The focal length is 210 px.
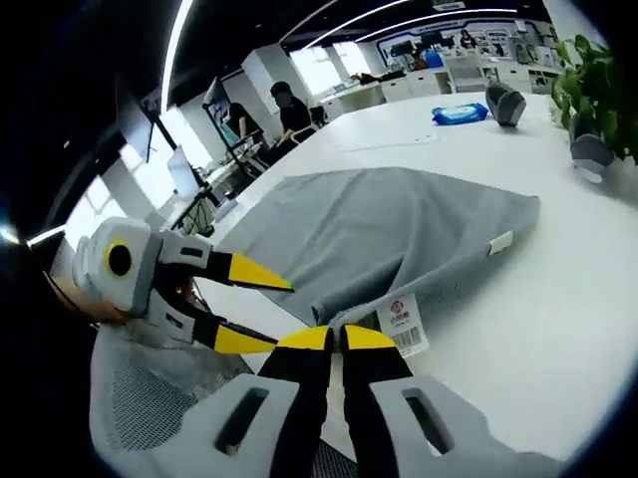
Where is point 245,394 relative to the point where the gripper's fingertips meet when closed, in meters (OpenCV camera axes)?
(-0.037, -0.005, -0.081)

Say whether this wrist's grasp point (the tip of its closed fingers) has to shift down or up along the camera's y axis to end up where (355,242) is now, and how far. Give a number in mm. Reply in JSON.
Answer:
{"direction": "up", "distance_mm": 40}

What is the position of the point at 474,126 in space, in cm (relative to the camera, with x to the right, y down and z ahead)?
(38.1, -28.0, 41.3)

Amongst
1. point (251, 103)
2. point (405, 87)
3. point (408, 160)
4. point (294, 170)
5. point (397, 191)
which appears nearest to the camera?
point (397, 191)

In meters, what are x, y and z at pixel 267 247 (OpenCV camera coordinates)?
(-0.128, 0.031, 0.417)

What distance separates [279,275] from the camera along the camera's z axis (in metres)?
0.335

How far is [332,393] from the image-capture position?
6.51 inches

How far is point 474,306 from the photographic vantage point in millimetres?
165

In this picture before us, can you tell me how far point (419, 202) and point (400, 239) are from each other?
80 mm

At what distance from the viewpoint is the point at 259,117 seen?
171.56 inches

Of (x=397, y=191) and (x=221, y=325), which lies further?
(x=397, y=191)

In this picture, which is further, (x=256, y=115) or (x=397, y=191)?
(x=256, y=115)

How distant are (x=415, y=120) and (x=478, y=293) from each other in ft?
2.040

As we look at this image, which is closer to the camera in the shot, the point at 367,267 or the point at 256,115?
the point at 367,267

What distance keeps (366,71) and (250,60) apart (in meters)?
3.614

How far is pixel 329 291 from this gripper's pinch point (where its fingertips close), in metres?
0.141

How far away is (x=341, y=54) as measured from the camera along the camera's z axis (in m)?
4.645

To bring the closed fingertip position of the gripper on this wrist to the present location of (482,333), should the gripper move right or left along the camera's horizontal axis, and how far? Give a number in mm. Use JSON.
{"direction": "right", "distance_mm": 130}

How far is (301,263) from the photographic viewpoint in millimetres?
331

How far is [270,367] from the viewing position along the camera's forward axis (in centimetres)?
6.4

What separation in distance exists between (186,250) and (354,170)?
42.4 centimetres

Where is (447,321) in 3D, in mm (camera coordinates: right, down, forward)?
(113, 87, 170)

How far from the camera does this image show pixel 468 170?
12.09 inches

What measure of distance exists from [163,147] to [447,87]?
16.788 ft

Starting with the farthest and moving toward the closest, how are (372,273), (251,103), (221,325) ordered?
(251,103)
(372,273)
(221,325)

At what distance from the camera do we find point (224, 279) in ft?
0.448

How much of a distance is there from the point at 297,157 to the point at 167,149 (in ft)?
13.986
